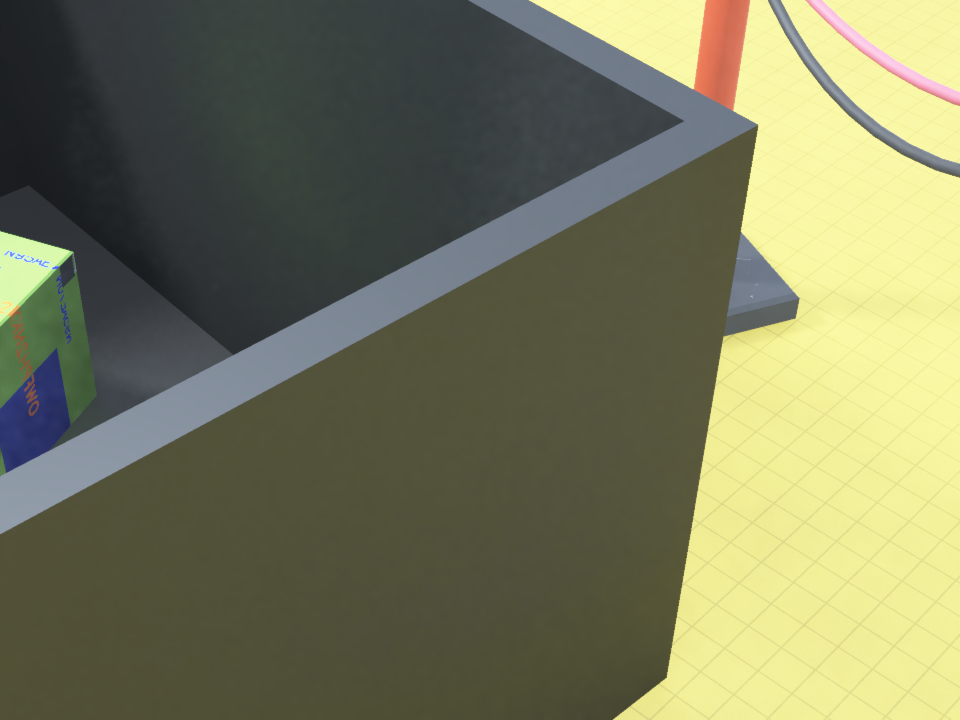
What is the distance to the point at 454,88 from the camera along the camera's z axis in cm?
47.9

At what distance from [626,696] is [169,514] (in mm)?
250

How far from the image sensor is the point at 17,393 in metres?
0.591

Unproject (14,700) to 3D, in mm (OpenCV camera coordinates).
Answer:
(-92, 68, 325)

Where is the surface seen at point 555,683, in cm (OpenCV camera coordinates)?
(2.3, 9.8, 49.6)

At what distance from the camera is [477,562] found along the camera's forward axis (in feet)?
1.397

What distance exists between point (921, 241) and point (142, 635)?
50.3cm

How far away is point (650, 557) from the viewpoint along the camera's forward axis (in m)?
0.498

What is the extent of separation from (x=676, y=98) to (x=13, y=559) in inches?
8.17

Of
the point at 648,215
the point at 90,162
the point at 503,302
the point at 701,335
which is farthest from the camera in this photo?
the point at 90,162

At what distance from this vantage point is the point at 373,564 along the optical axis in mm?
392

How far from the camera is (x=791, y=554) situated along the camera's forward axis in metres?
0.600

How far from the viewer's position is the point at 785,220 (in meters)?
0.760

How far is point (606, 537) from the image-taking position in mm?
470

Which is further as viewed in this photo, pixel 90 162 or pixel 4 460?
pixel 90 162

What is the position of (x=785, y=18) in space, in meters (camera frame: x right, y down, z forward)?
(0.109, -0.122, 0.586)

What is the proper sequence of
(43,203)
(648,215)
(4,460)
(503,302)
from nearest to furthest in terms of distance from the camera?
(503,302) → (648,215) → (4,460) → (43,203)

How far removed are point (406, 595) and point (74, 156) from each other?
0.364 metres

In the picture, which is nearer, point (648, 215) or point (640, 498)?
point (648, 215)

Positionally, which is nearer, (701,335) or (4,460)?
(701,335)

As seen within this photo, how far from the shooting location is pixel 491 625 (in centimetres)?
44.9

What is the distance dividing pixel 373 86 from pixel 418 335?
173mm

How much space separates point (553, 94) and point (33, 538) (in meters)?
0.204
